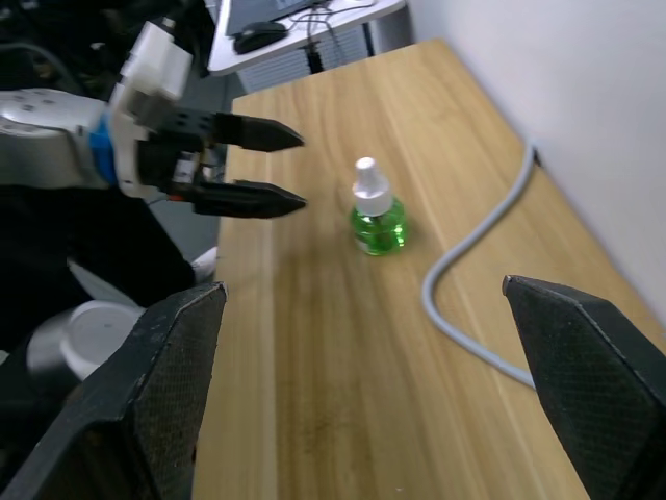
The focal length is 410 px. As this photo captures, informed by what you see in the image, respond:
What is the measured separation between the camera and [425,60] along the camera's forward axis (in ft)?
1.72

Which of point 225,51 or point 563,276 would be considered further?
point 225,51

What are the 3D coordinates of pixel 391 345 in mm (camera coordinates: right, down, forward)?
(38, 64, 272)

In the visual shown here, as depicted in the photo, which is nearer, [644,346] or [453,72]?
[644,346]

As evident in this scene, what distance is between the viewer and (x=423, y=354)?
26.3cm

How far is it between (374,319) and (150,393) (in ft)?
0.77

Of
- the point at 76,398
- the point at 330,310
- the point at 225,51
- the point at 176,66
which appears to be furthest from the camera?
the point at 225,51

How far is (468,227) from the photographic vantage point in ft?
1.04

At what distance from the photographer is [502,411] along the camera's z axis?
0.23m

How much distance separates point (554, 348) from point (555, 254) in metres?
0.23

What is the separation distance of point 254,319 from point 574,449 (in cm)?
26.0

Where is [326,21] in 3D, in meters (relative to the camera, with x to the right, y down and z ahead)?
(-0.017, -0.432, 0.759)

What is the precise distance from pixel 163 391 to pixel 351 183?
0.34m

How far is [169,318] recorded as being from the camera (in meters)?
0.07

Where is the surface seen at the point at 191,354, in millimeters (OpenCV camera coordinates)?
(-28, 20, 79)

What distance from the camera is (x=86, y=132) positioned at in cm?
26.9

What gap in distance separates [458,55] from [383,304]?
391 mm

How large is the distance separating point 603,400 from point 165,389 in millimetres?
73

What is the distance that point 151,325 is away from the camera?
7.3cm

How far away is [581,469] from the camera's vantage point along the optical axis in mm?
74

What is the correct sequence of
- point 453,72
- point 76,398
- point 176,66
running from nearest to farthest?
point 76,398 < point 176,66 < point 453,72

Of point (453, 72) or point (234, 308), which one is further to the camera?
point (453, 72)

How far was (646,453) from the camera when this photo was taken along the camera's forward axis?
6.0 cm
